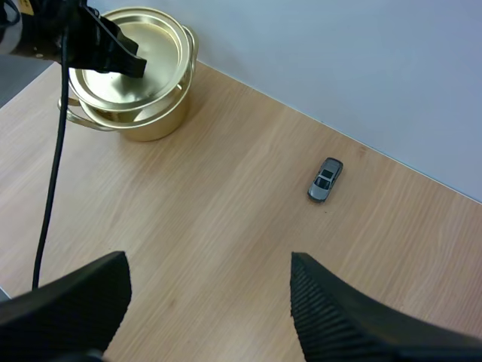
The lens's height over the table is 38.3 centimeters.
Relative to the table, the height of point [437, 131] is 8.9 centimeters.
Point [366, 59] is 14.1 centimeters above the table.
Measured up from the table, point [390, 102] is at 9.8 centimeters.
